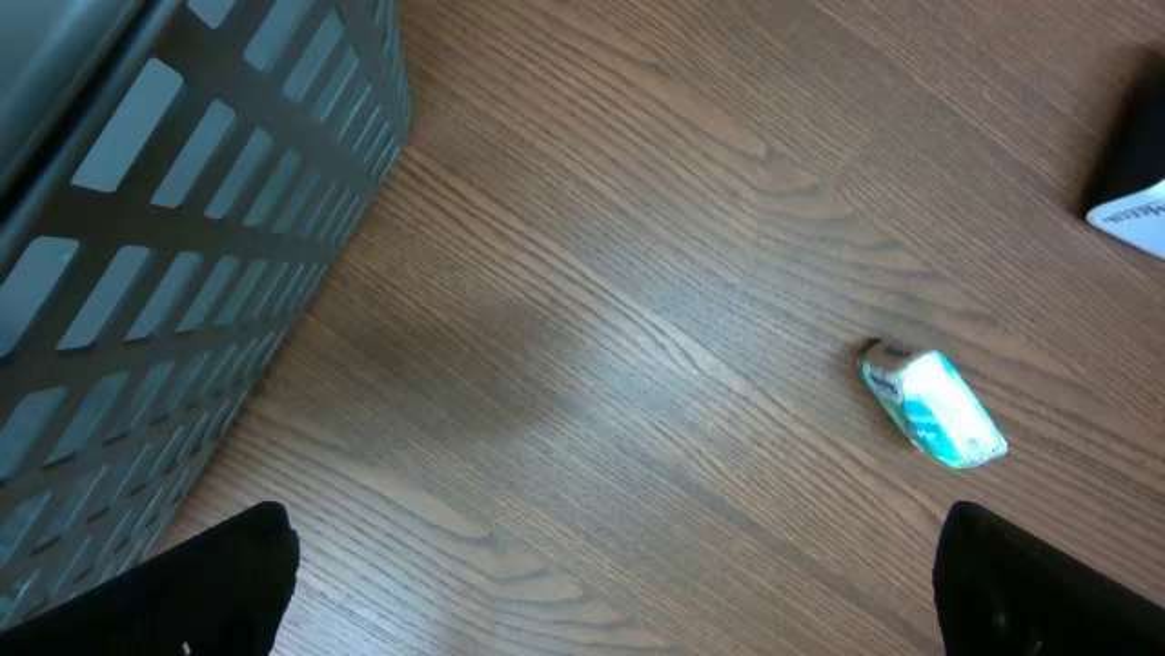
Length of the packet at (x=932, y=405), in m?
Looks like 0.088 meters.
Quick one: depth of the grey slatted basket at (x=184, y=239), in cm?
14.2 centimeters, roughly.
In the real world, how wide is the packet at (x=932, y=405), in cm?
I'd put it at 4.3 centimeters.
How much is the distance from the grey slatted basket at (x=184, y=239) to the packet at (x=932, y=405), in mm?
That's roughly 339 millimeters.
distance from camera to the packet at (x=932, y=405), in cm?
31.6 centimeters from the camera.
